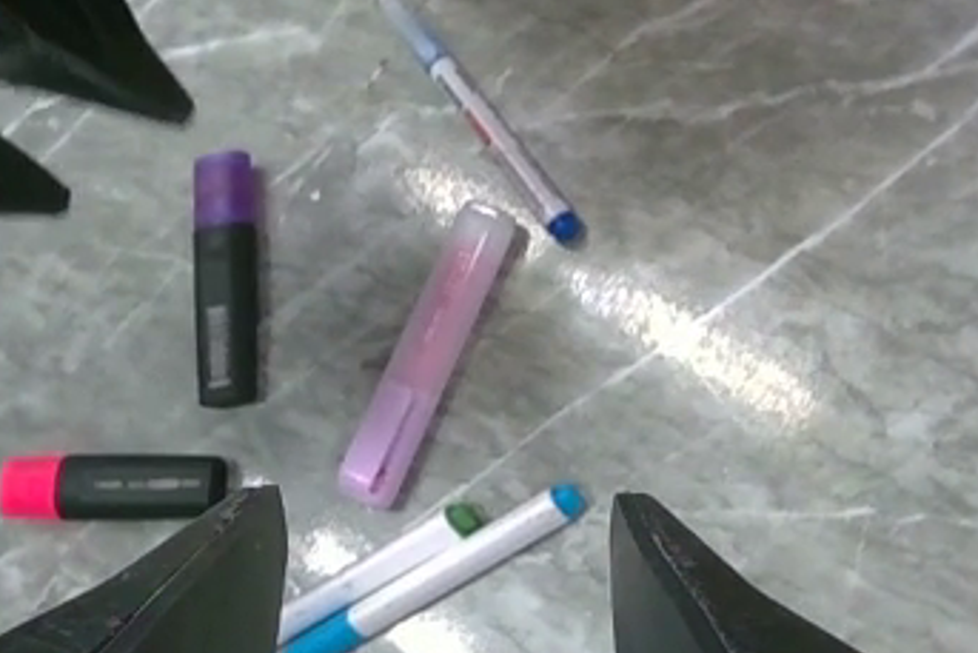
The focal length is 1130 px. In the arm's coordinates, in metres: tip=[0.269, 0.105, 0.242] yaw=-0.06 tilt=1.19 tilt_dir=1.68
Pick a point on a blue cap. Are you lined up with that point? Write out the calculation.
Blue cap: at (329, 640)
Where the gripper would land if it went straight down: (752, 619)
Offset right in the picture ≈ -0.148 m
Offset up in the picture ≈ -0.005 m
Picture right, in the arm's axes = (cos(yaw), sin(yaw)) = (cos(-0.06), sin(-0.06)) = (0.998, -0.060)
Picture up, in the arm's axes = (-sin(yaw), cos(yaw)) = (0.060, 0.998)
Move = offset right × picture right + offset up × picture up = -0.148 × (0.998, -0.060) + (-0.005) × (0.060, 0.998) = (-0.148, 0.004) m
Goal = tip + move = (0.269, 0.105) + (-0.148, 0.004) = (0.121, 0.109) m
Length of the move = √((-0.148)² + 0.004²) = 0.148 m
Lined up (within 0.02 m)? 0.148 ≥ 0.02, so no
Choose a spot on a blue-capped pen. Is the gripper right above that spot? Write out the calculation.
Blue-capped pen: at (557, 212)
Where the gripper would land if it went straight down: (752, 619)
Offset right in the picture ≈ -0.058 m
Offset up in the picture ≈ 0.143 m
Picture right, in the arm's axes = (cos(yaw), sin(yaw)) = (cos(-0.06), sin(-0.06)) = (0.998, -0.060)
Picture up, in the arm's axes = (-sin(yaw), cos(yaw)) = (0.060, 0.998)
Move = offset right × picture right + offset up × picture up = -0.058 × (0.998, -0.060) + 0.143 × (0.060, 0.998) = (-0.049, 0.146) m
Goal = tip + move = (0.269, 0.105) + (-0.049, 0.146) = (0.220, 0.251) m
Length of the move = √((-0.049)² + 0.146²) = 0.154 m
Lined up (within 0.02 m)? 0.154 ≥ 0.02, so no
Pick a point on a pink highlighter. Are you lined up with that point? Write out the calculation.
Pink highlighter: at (480, 240)
Where the gripper would land if it went straight down: (752, 619)
Offset right in the picture ≈ -0.087 m
Offset up in the picture ≈ 0.136 m
Picture right, in the arm's axes = (cos(yaw), sin(yaw)) = (cos(-0.06), sin(-0.06)) = (0.998, -0.060)
Picture up, in the arm's axes = (-sin(yaw), cos(yaw)) = (0.060, 0.998)
Move = offset right × picture right + offset up × picture up = -0.087 × (0.998, -0.060) + 0.136 × (0.060, 0.998) = (-0.079, 0.141) m
Goal = tip + move = (0.269, 0.105) + (-0.079, 0.141) = (0.190, 0.246) m
Length of the move = √((-0.079)² + 0.141²) = 0.162 m
Lined up (within 0.02 m)? 0.162 ≥ 0.02, so no
